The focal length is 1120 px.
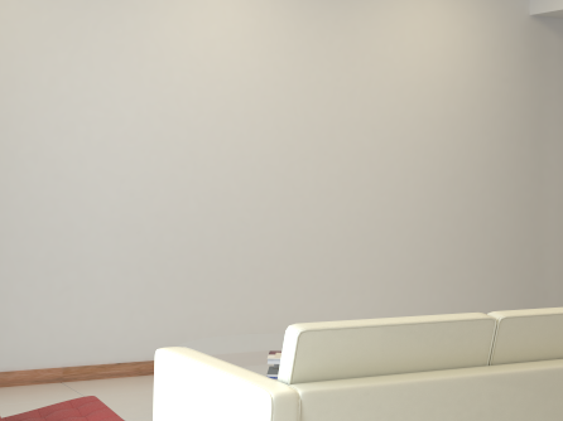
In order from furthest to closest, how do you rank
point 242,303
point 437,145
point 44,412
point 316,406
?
point 437,145
point 242,303
point 44,412
point 316,406

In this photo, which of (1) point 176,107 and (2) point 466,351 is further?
(1) point 176,107

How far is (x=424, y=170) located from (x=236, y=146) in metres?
1.63

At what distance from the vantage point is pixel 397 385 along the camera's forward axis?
3603 mm

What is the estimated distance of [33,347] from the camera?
7447 mm

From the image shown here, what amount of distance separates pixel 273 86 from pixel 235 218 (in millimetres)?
1002

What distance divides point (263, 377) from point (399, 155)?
17.1ft

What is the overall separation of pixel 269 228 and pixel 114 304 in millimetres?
1245

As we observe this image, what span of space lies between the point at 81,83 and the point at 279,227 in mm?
1780

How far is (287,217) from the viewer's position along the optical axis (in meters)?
8.24

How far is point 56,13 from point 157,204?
1.45m

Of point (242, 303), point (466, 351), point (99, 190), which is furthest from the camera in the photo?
point (242, 303)

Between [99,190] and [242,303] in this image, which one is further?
[242,303]

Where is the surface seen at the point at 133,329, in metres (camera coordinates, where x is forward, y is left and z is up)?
(7.75, 0.99, -0.80)

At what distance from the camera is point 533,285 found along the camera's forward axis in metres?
9.32

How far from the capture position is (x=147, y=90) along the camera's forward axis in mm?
7711

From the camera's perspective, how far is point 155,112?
7747 mm

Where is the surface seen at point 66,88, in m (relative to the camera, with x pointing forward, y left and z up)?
(7.46, 1.41, 0.81)

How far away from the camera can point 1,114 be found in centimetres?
728

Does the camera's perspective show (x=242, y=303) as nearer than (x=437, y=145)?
Yes

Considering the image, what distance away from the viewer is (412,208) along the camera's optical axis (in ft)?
28.7

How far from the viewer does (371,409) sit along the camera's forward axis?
3577 millimetres

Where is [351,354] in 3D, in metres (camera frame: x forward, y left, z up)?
(3.61, -0.23, -0.46)
